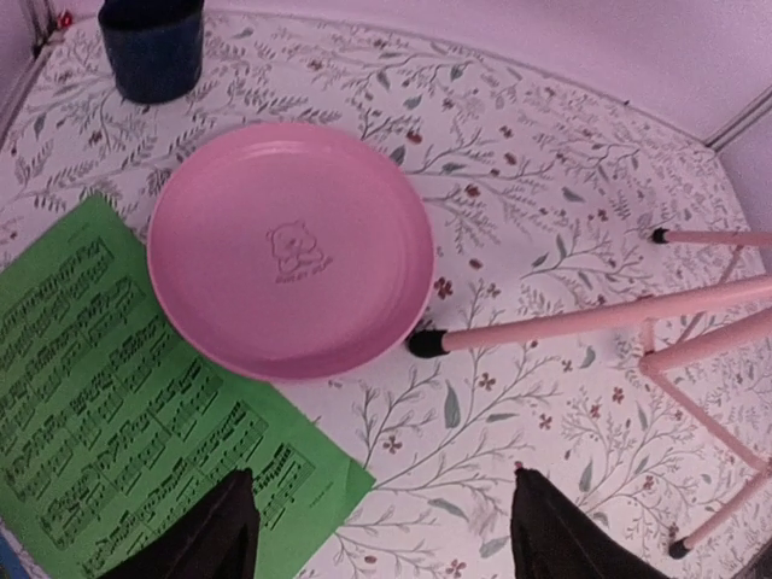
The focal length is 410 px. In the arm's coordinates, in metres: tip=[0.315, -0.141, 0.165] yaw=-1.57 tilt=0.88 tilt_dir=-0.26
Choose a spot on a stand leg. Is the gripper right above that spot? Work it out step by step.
Stand leg: at (579, 320)
Where the gripper would land: (306, 463)
Error right in the picture ≈ 0.136 m
Error up in the picture ≈ 0.076 m
Picture right, in the arm's axes = (cos(yaw), sin(yaw)) = (cos(-1.57), sin(-1.57)) = (0.001, -1.000)
Picture up, in the arm's axes = (-sin(yaw), cos(yaw)) = (1.000, 0.001)
Move = error right × picture right + error up × picture up = 0.136 × (0.001, -1.000) + 0.076 × (1.000, 0.001) = (0.076, -0.136) m
Target = tip + move = (0.315, -0.141) + (0.076, -0.136) = (0.391, -0.277) m
Distance to move = √(0.076² + (-0.136)²) = 0.156 m
Lined up (within 0.02 m)? 0.156 ≥ 0.02, so no
